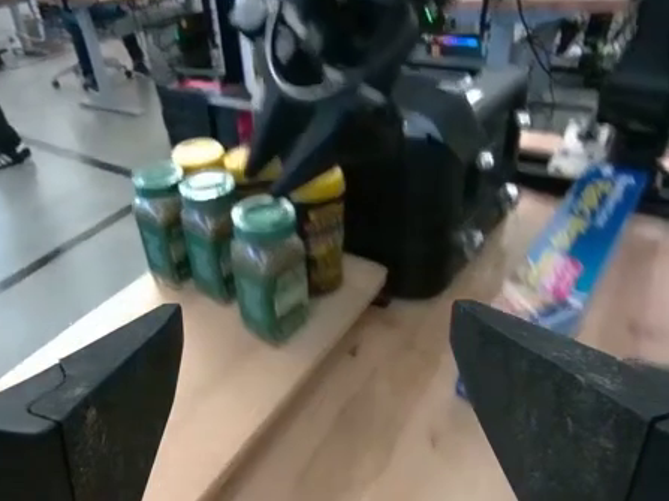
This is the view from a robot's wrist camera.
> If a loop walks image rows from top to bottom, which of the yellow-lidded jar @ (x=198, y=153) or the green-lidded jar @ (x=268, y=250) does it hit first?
the yellow-lidded jar
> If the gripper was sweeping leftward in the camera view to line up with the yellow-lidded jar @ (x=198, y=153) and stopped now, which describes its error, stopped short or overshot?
stopped short
